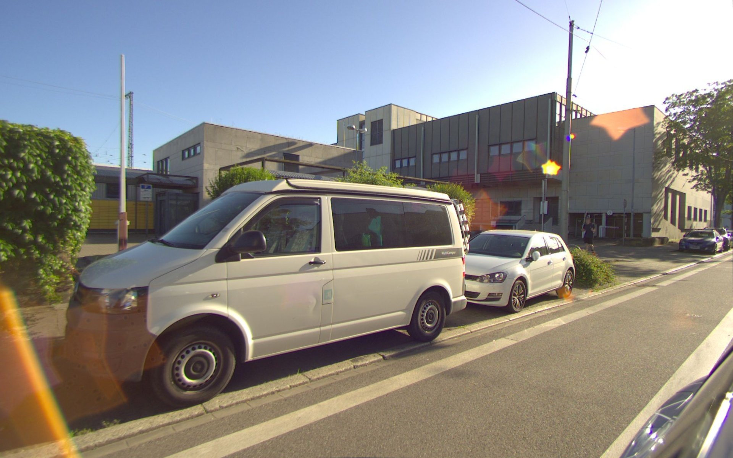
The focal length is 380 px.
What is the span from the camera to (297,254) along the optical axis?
382 cm

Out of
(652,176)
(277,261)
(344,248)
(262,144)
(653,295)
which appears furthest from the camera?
(652,176)

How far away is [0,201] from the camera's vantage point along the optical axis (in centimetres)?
510

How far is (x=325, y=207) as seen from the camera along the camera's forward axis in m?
4.14

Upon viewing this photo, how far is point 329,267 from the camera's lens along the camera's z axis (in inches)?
159

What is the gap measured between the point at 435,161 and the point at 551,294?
38850mm

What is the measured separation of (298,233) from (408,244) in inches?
54.1

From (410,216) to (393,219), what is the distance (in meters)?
0.41

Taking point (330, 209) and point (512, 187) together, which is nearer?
point (330, 209)

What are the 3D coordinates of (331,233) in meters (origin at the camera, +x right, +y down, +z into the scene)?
(-0.32, 0.09, 4.13)

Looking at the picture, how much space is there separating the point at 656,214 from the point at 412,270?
38.2 metres

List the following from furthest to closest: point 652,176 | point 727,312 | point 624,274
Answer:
1. point 652,176
2. point 624,274
3. point 727,312

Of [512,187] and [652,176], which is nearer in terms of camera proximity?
[652,176]

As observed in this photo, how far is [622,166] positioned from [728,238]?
1032cm

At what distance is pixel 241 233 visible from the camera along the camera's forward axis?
3457 millimetres

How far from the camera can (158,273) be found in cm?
307

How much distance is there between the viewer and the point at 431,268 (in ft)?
16.5

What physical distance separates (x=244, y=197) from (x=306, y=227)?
2.88 feet

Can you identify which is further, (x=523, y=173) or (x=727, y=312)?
(x=523, y=173)

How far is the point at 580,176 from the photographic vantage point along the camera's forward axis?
37.4m

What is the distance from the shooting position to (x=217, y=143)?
75.1ft

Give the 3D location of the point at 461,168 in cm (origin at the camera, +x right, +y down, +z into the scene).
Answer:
(1145, -620, 4334)

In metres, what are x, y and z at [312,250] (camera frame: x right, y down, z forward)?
(-0.51, 0.26, 3.93)
